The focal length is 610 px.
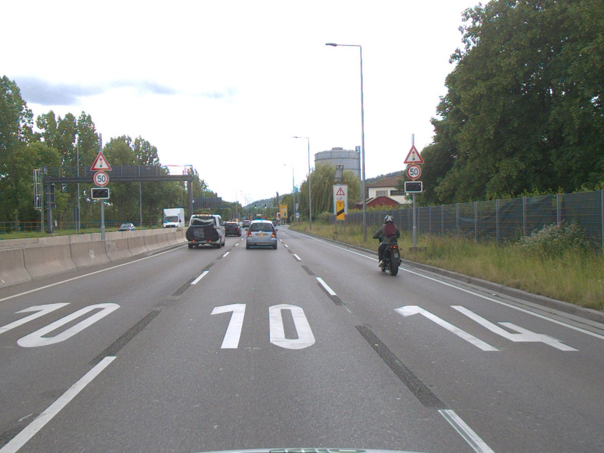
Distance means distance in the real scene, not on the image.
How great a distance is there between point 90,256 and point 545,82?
23648 millimetres

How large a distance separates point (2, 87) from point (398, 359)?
210 feet

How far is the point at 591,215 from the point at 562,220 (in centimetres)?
165

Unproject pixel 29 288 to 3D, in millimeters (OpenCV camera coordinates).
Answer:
(-6124, 1330, 13534)

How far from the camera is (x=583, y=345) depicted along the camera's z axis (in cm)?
778

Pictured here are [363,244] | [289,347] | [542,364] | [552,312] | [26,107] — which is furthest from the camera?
[26,107]

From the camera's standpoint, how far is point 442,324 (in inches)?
362

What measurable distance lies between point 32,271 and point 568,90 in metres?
27.0

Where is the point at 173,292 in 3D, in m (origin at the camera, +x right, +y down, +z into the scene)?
(-2.75, 1.35, 12.92)

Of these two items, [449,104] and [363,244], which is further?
[449,104]

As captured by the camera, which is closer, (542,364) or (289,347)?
(542,364)

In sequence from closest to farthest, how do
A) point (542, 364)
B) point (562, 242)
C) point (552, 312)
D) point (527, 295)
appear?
1. point (542, 364)
2. point (552, 312)
3. point (527, 295)
4. point (562, 242)

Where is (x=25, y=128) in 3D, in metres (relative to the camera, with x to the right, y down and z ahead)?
(-30.24, -10.15, 65.82)

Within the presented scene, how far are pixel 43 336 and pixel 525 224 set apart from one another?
1753 cm

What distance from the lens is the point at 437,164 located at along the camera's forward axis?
4634cm

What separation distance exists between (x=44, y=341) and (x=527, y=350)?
601cm

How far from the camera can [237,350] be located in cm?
719

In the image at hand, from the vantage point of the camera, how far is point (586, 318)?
9870 millimetres

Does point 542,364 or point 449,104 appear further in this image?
point 449,104

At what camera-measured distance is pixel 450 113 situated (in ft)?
130

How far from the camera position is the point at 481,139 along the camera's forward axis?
31.1 m

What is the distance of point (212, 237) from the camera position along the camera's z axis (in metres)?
32.7

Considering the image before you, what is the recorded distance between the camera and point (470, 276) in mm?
16006
